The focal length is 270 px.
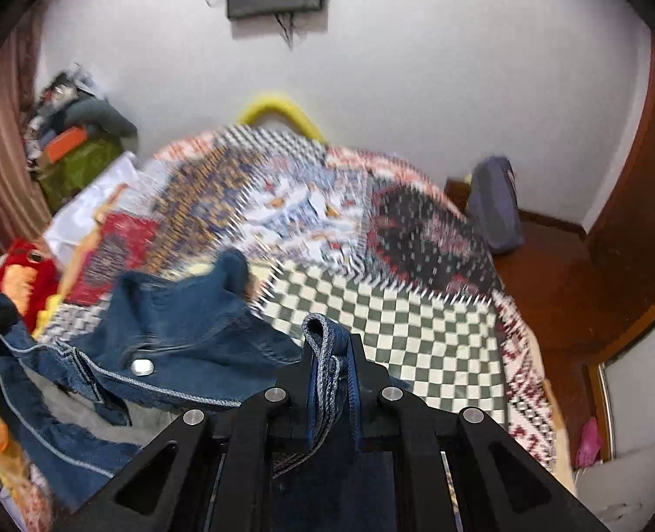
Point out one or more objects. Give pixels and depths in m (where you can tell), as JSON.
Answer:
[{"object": "blue bag", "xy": [494, 204], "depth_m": 1.061}, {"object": "wooden door", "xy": [632, 221]}, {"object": "metal waist button", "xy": [142, 366], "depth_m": 0.194}, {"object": "jeans", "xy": [188, 326], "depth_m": 0.211}]

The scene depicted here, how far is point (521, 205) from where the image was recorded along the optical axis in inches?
50.80

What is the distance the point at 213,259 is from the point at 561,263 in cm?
167.5

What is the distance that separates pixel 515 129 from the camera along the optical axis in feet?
3.18

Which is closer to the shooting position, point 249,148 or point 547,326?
point 249,148

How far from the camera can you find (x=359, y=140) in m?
1.17

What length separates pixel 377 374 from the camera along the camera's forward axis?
0.285ft

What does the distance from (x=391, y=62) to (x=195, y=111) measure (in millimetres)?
964

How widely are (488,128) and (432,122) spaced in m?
0.30

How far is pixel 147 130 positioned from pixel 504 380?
1759 millimetres

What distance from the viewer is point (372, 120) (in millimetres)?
1091

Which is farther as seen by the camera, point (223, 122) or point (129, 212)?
point (223, 122)

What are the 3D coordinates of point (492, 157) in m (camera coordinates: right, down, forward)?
(0.813, -0.543, 1.063)

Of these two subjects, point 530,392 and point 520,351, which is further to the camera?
point 520,351

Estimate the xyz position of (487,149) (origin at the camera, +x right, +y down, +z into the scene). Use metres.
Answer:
(0.814, -0.596, 1.092)

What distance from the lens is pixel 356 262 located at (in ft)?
1.03

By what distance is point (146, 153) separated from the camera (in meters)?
1.23

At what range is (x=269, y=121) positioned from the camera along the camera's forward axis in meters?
1.10
